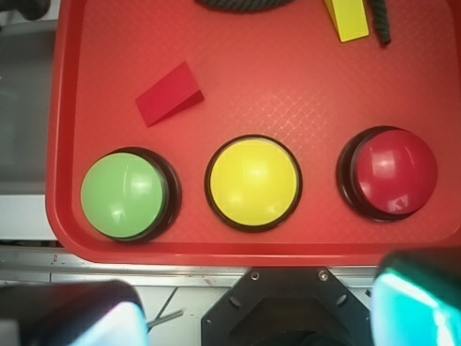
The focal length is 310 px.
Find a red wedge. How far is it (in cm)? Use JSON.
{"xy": [169, 95], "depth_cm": 28.3}
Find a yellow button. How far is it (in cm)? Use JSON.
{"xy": [253, 184], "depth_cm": 25.6}
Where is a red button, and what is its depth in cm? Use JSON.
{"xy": [388, 172], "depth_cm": 25.7}
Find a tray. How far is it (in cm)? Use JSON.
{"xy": [71, 97], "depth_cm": 29.1}
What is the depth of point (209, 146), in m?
0.294
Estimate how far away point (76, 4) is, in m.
0.293
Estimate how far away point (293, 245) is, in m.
0.287
